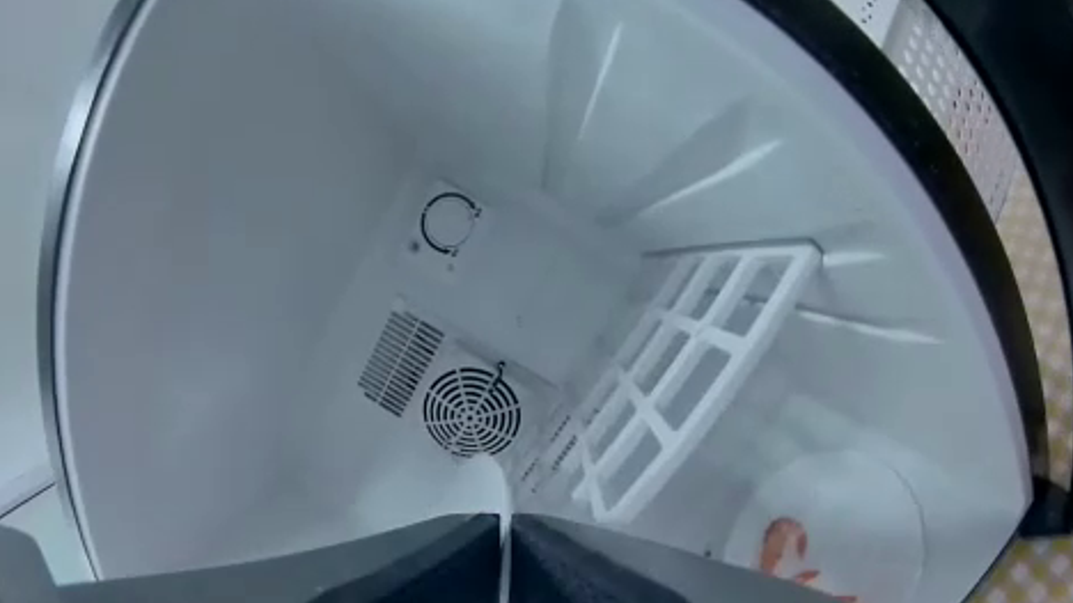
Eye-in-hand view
The estimated width of the back wall fan @ (461,411) is 8 cm.
Seen from the camera, the back wall fan @ (461,411) lies at a depth of 28 cm.
